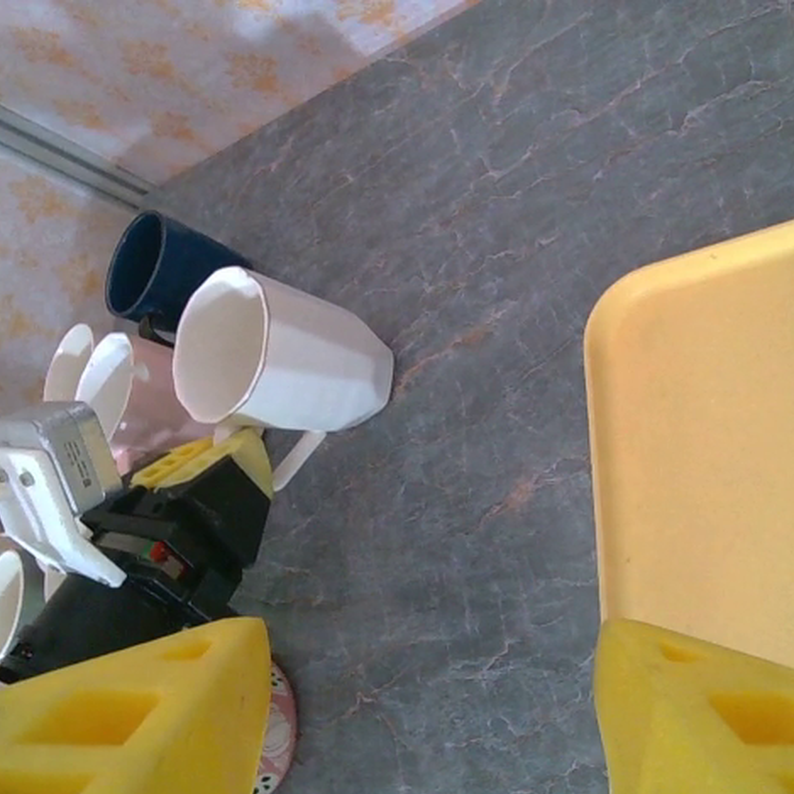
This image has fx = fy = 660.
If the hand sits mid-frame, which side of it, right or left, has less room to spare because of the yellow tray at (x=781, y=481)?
right

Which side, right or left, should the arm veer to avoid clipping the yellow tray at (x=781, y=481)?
left

